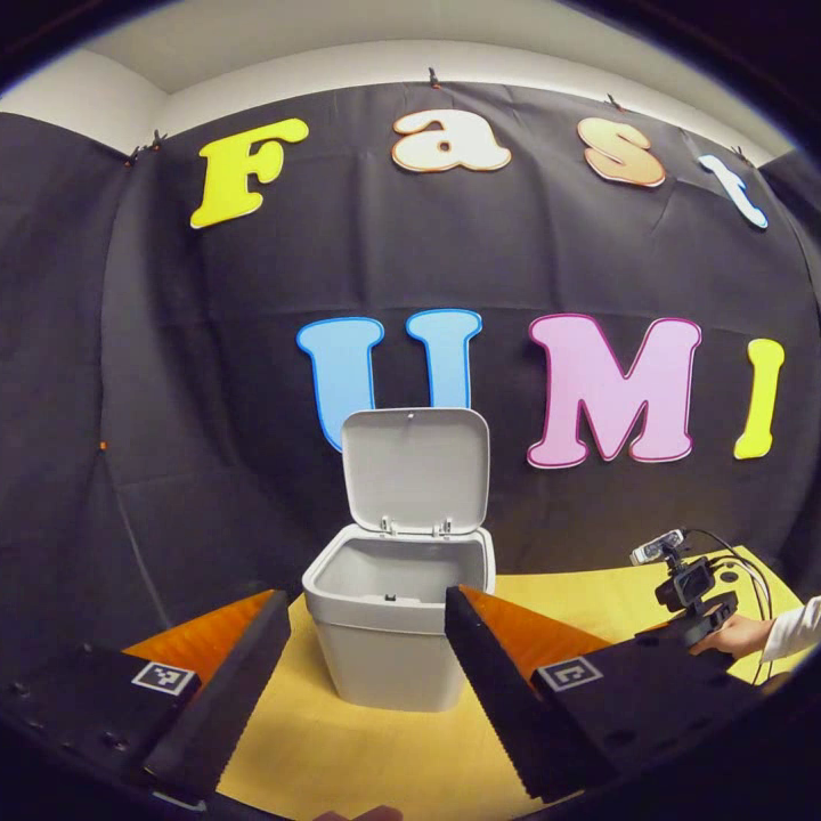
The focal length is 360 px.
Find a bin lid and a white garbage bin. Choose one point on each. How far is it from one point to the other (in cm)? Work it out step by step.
Bin lid: at (415, 448), depth ≈ 46.8 cm
White garbage bin: at (415, 549), depth ≈ 50.4 cm
Difference across the image ≈ 17.4 cm
Depth difference = 50.4 - 46.8 = 3.6 cm
Straight-line distance = √(difference across the image² + depth difference²) = √(17.4² + 3.6²) = 17.8 cm
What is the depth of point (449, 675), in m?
0.335
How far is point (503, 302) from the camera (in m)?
0.586
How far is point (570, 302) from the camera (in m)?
0.549
